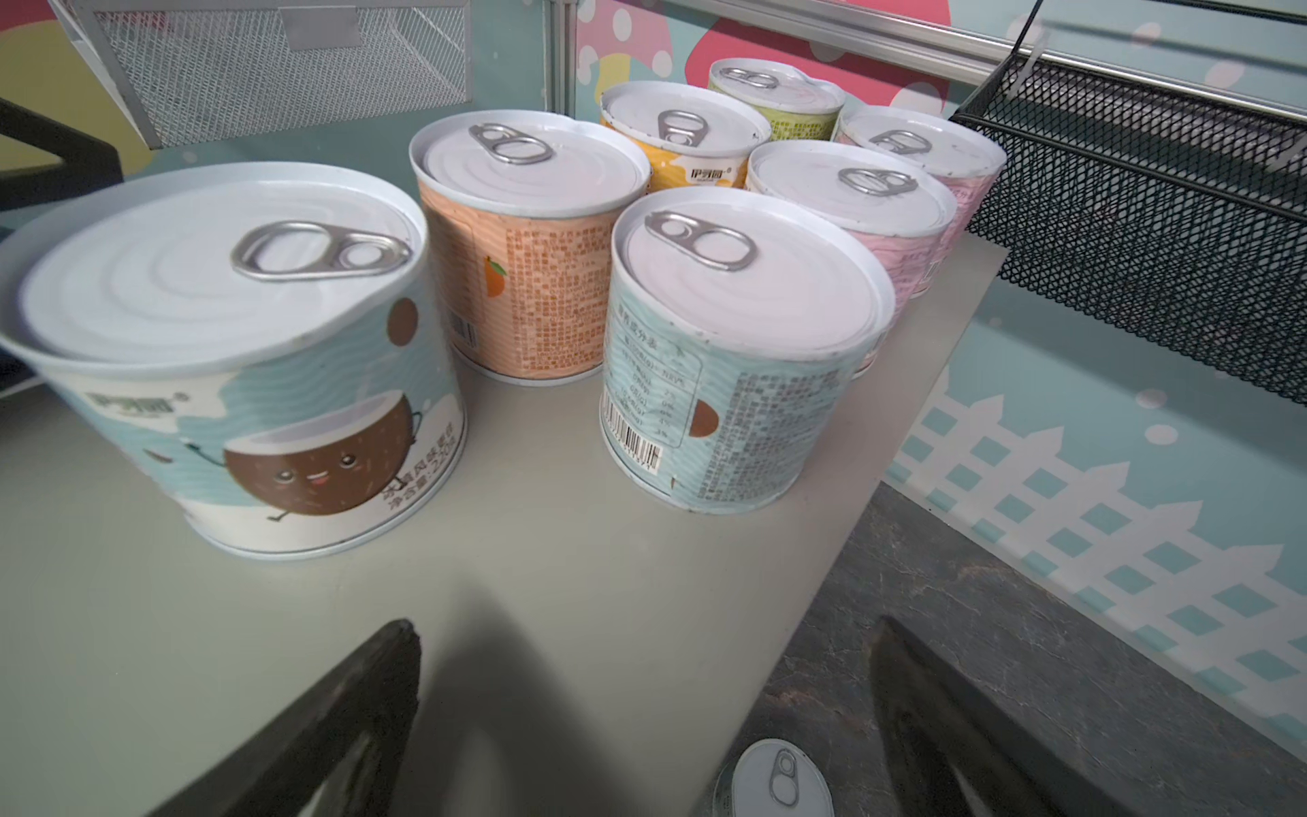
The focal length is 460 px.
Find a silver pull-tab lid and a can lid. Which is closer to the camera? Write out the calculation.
Silver pull-tab lid: pixel (678, 228), depth ≈ 13.2 cm
Can lid: pixel (769, 83), depth ≈ 25.2 cm
Comparison: 13.2 < 25.2
Closer: silver pull-tab lid
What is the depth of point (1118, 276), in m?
0.28
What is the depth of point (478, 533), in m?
0.13
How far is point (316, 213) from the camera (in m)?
0.11
